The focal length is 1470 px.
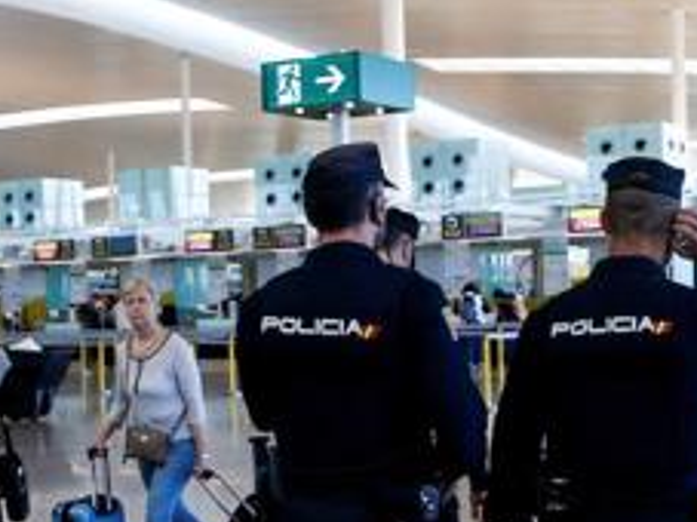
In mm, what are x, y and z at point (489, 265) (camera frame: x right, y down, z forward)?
(2569, 101, 27186)

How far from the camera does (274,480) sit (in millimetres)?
3293

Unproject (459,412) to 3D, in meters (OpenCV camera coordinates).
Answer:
(0.24, 0.33, 3.18)

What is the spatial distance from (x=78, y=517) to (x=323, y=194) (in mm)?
3995

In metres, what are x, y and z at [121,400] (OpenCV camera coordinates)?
(-1.10, 0.68, 7.07)

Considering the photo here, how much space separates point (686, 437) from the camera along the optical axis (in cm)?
327

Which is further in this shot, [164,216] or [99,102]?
[99,102]

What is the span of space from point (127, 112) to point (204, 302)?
1112cm

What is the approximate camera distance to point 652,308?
127 inches

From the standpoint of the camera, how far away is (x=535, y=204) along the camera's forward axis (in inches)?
667

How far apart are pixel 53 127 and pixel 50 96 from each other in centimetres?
533

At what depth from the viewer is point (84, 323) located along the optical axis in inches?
921

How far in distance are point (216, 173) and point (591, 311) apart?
51767 millimetres

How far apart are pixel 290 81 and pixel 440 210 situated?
28.2 feet

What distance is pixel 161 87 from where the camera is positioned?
34157mm

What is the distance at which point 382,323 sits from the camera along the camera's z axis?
10.4 ft

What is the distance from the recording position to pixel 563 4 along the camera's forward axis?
86.2 ft

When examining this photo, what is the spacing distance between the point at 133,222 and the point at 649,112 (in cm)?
1980

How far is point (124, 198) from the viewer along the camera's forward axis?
25249 mm
